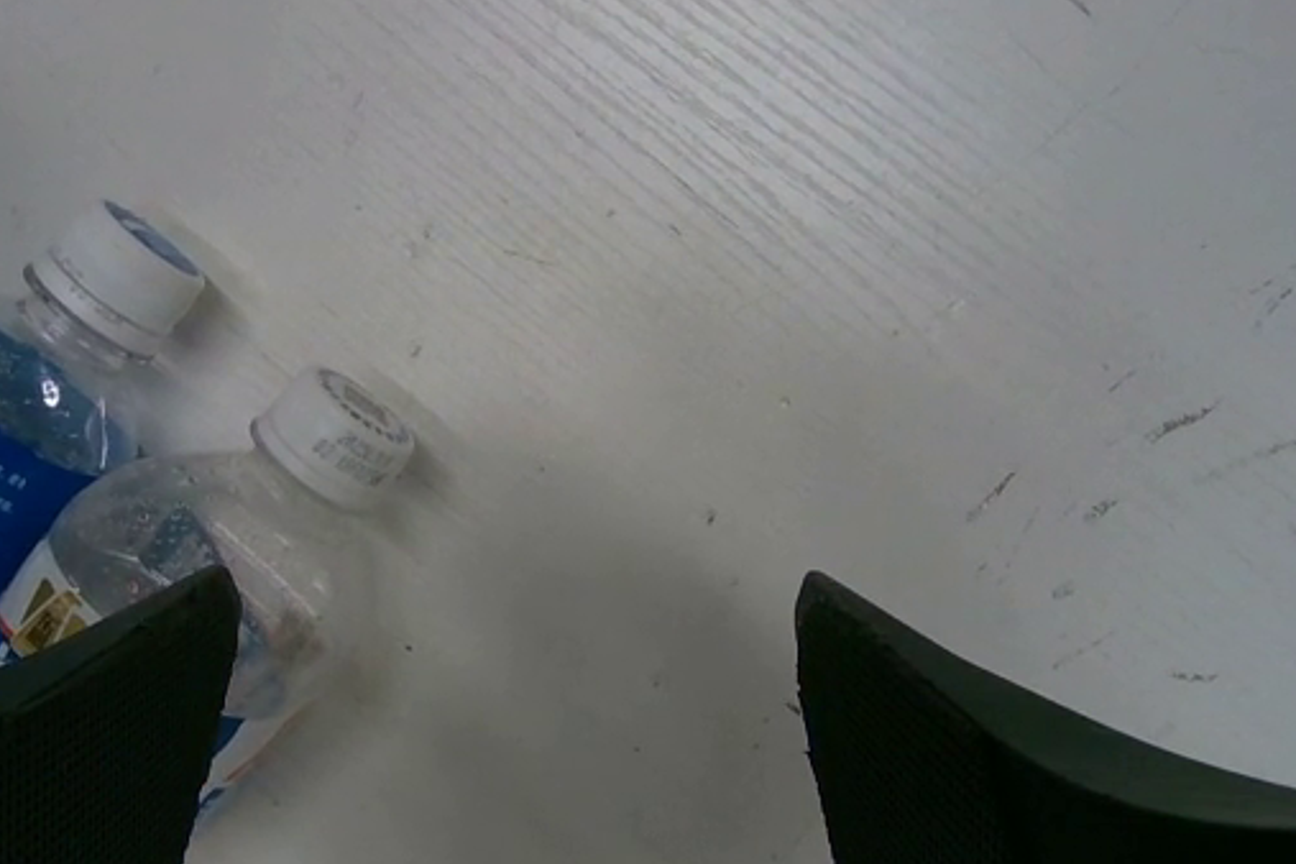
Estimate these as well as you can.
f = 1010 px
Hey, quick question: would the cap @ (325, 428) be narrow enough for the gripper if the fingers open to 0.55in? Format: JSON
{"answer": false}

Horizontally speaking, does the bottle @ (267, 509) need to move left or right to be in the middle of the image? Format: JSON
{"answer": "right"}

